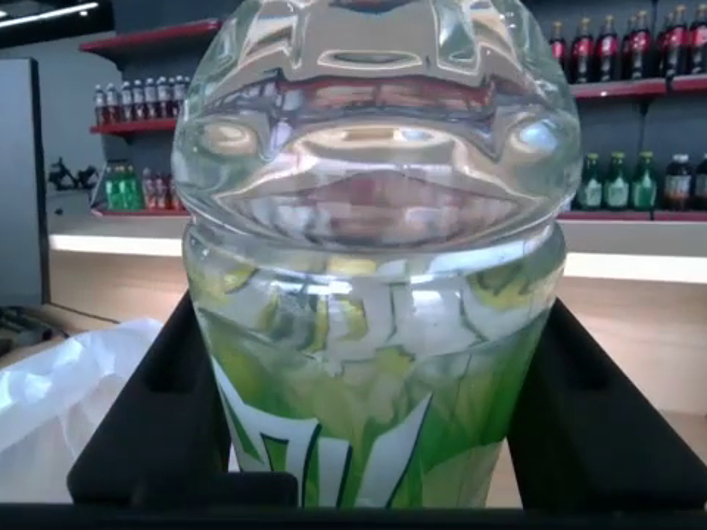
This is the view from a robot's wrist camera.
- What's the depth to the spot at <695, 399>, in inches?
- 18.9in
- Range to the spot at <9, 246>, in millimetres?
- 547mm
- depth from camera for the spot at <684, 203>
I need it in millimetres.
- 1638mm
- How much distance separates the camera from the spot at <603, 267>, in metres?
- 0.404m
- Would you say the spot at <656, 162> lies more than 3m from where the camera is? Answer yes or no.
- No
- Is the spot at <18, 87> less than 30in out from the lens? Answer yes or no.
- Yes
